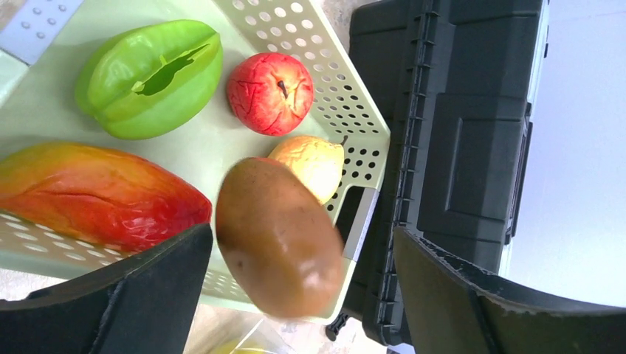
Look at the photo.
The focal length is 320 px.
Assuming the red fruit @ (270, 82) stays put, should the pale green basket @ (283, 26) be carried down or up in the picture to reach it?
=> Down
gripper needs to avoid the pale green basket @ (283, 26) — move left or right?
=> Right
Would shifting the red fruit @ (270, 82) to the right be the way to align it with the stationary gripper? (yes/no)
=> Yes
